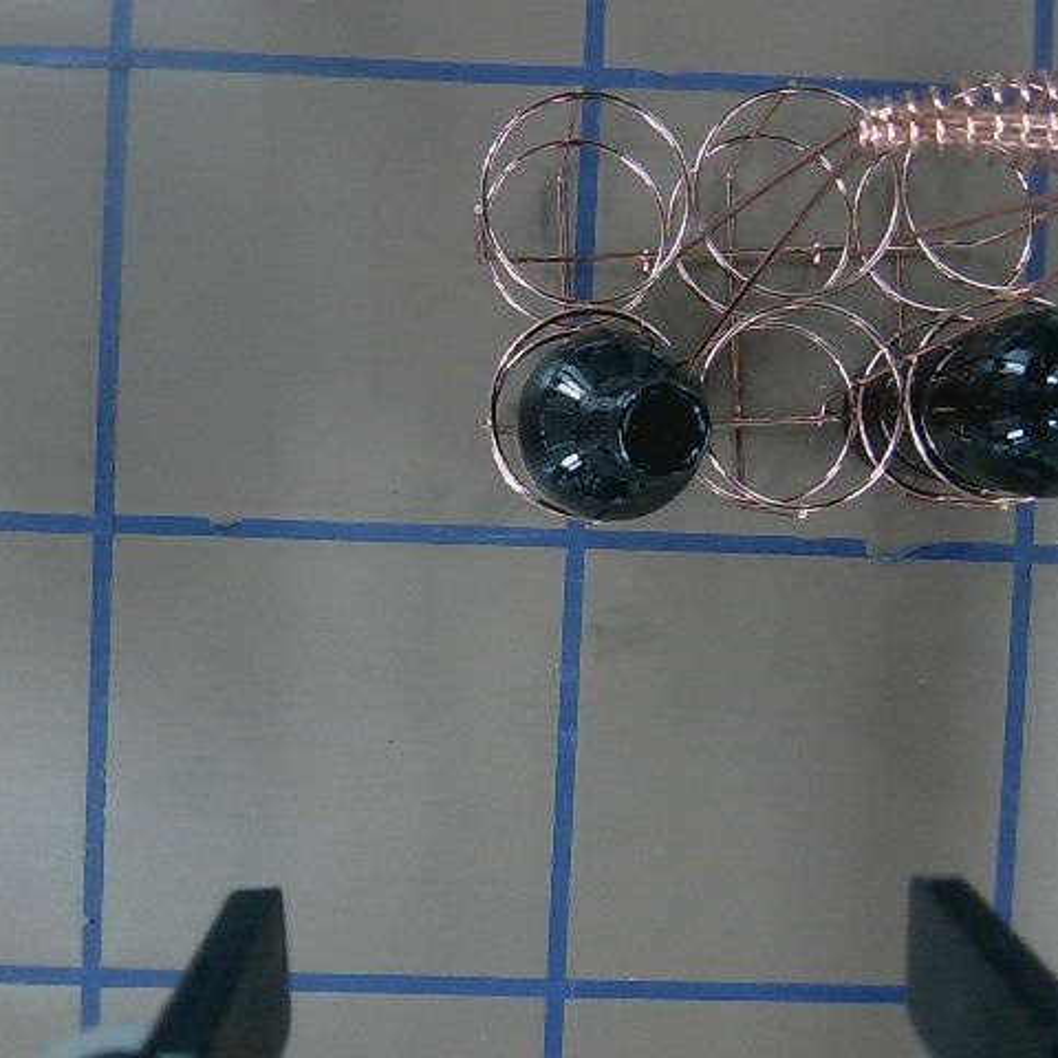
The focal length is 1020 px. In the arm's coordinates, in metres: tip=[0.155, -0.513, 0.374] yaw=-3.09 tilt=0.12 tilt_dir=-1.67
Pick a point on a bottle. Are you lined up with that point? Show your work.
Bottle: pixel (613, 419)
Spot straight below the gripper: (528, 656)
Offset right in the image ≈ 0.019 m
Offset up in the image ≈ 0.092 m
Image right, in the arm's axes = (cos(yaw), sin(yaw)) = (cos(-3.09), sin(-3.09)) = (-0.999, -0.052)
Image up, in the arm's axes = (-sin(yaw), cos(yaw)) = (0.052, -0.999)
Move = offset right × image right + offset up × image up = 0.019 × (-0.999, -0.052) + 0.092 × (0.052, -0.999) = (-0.014, -0.093) m
New position = tip + move = (0.155, -0.513) + (-0.014, -0.093) = (0.141, -0.606) m
Distance to move = √((-0.014)² + (-0.093)²) = 0.094 m
Lined up (within 0.02 m)? 0.094 ≥ 0.02, so no
